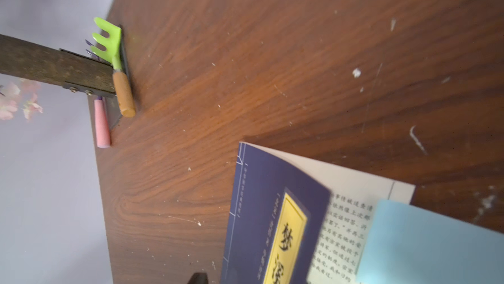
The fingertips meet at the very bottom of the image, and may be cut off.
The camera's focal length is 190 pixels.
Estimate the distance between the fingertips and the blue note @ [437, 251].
10.6 cm
